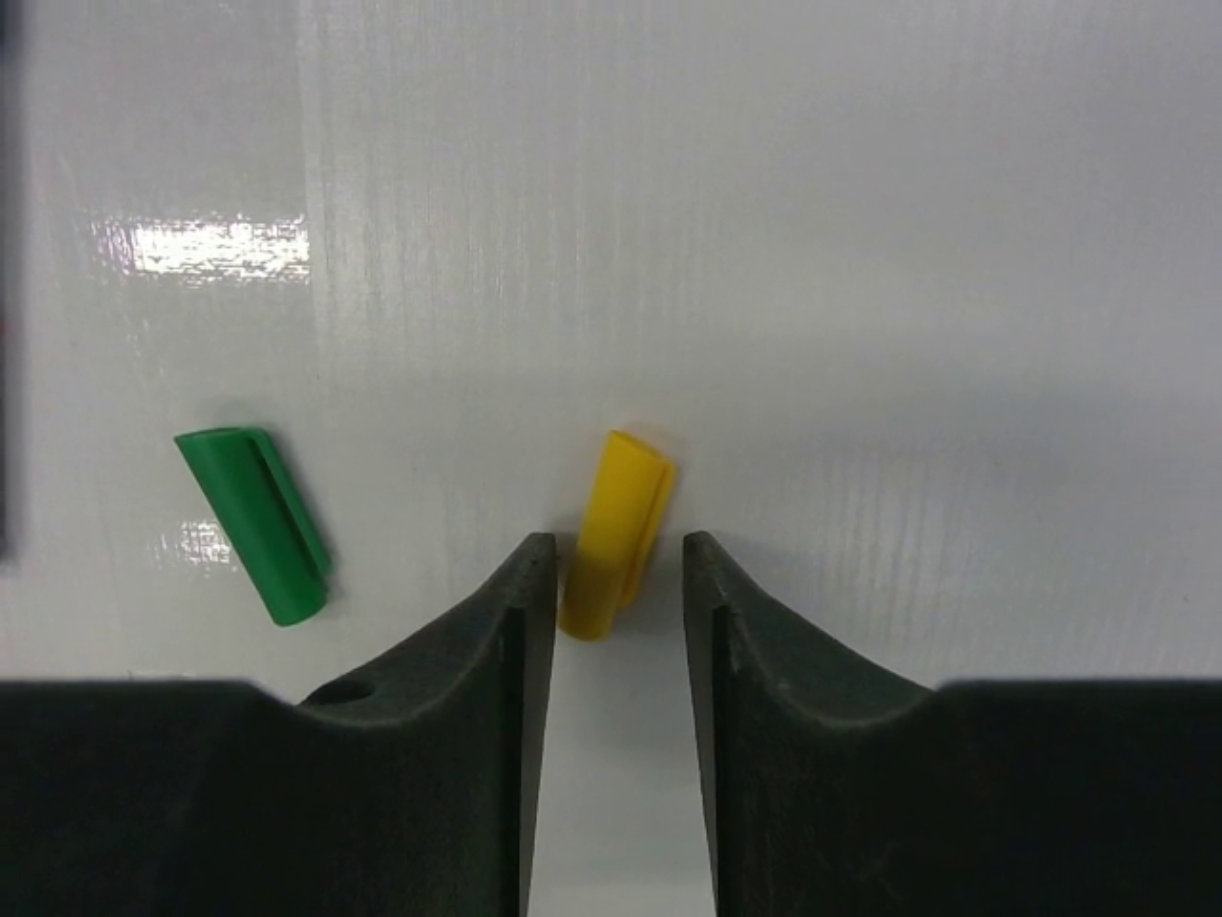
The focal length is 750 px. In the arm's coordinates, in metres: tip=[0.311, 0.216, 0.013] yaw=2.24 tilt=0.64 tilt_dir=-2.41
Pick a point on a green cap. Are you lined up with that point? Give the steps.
Green cap: pixel (235, 463)
Going straight down, the gripper lands at: (617, 548)
Gap right in the image ≈ -0.070 m
Gap up in the image ≈ 0.020 m
Image right, in the arm's axes = (cos(yaw), sin(yaw)) = (cos(2.24), sin(2.24)) = (-0.620, 0.784)
Image up, in the arm's axes = (-sin(yaw), cos(yaw)) = (-0.784, -0.620)
Move = gap right * image right + gap up * image up = -0.070 * (-0.620, 0.784) + 0.020 * (-0.784, -0.620) = (0.028, -0.067) m
New position = tip + move = (0.311, 0.216) + (0.028, -0.067) = (0.339, 0.149) m
Length of the move = sqrt(0.028^2 + (-0.067)^2) = 0.073 m
Lined up (within 0.02 m)? 0.073 >= 0.02, so no
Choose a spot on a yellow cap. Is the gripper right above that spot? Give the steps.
Yellow cap: pixel (634, 478)
Going straight down, the gripper lands at: (617, 548)
Gap right in the image ≈ 0.004 m
Gap up in the image ≈ 0.017 m
Image right, in the arm's axes = (cos(yaw), sin(yaw)) = (cos(2.24), sin(2.24)) = (-0.620, 0.784)
Image up, in the arm's axes = (-sin(yaw), cos(yaw)) = (-0.784, -0.620)
Move = gap right * image right + gap up * image up = 0.004 * (-0.620, 0.784) + 0.017 * (-0.784, -0.620) = (-0.016, -0.007) m
New position = tip + move = (0.311, 0.216) + (-0.016, -0.007) = (0.295, 0.209) m
Length of the move = sqrt((-0.016)^2 + (-0.007)^2) = 0.017 m
Lined up (within 0.02 m)? 0.017 < 0.02, so yes
